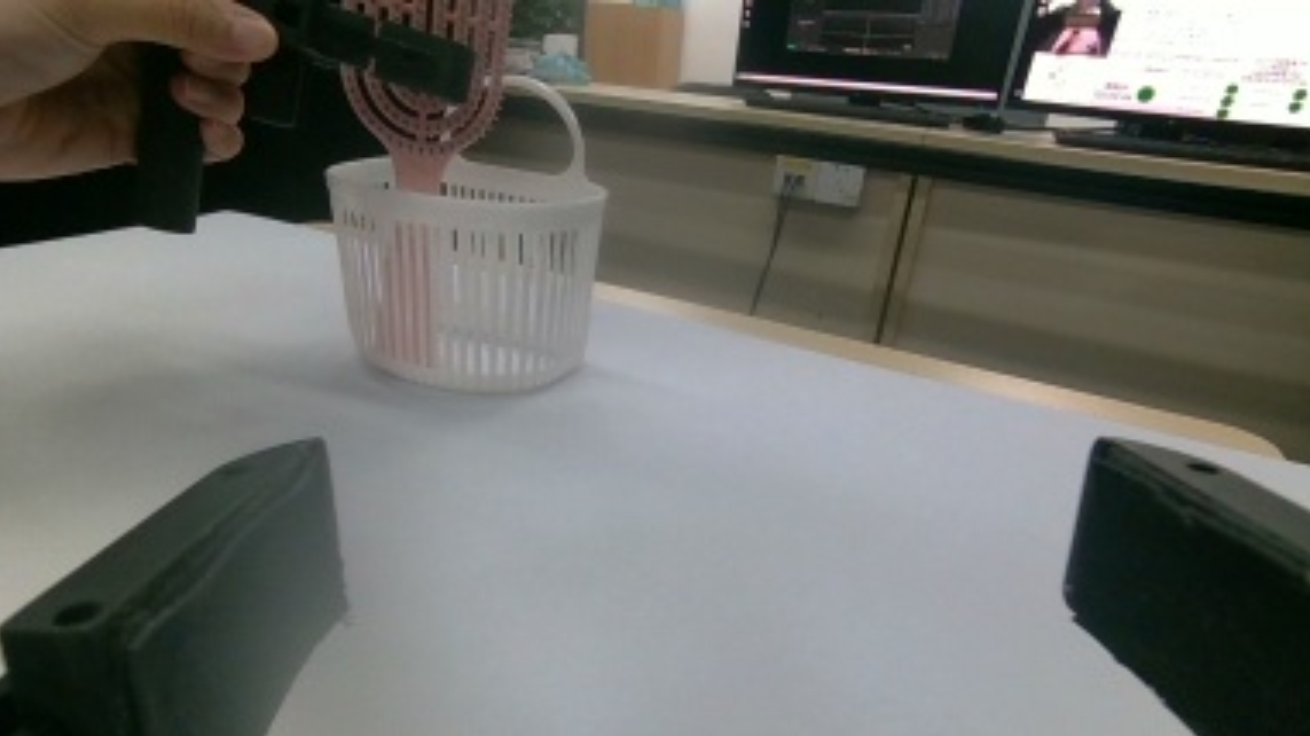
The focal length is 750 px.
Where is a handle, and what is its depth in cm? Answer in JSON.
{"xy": [166, 135], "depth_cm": 29.6}
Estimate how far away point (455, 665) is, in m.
0.208
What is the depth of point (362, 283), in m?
0.359
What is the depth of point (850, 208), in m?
1.440
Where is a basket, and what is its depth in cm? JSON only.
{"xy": [465, 259], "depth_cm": 32.8}
